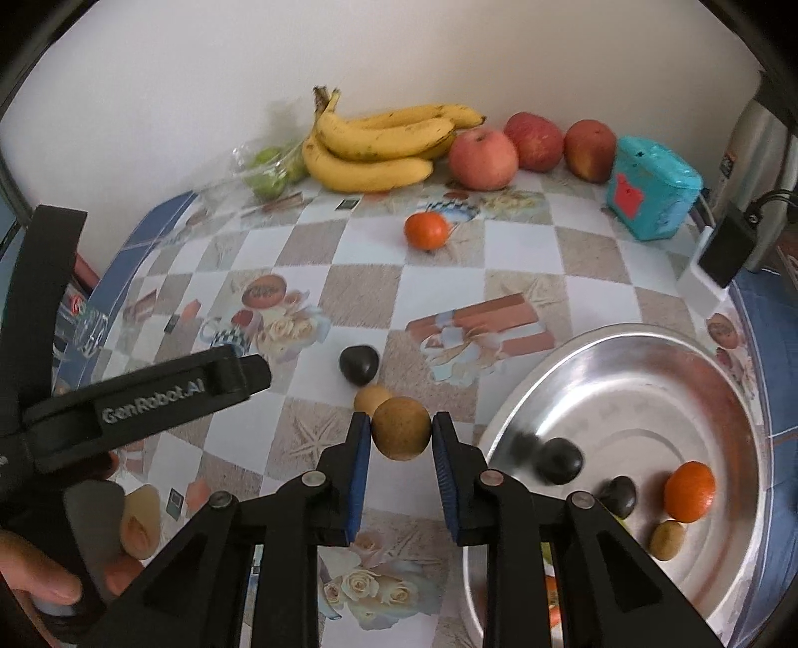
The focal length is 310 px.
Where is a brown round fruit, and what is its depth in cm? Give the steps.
Location: (369, 397)
Edge pixels: (357, 410), (382, 386)
Apparent span = sqrt((382 - 357)^2 + (410 - 386)^2) = 35 px
Actual span ≈ 2.1 cm
Distance = focal length * actual span / apparent span = 310 * 2.1 / 35 = 18.6 cm
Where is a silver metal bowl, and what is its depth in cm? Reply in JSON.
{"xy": [644, 401], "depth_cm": 15.7}
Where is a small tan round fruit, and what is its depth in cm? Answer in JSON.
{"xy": [400, 421], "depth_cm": 11.6}
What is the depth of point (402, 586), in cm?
13.7
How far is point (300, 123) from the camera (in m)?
0.37
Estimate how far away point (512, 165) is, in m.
0.25
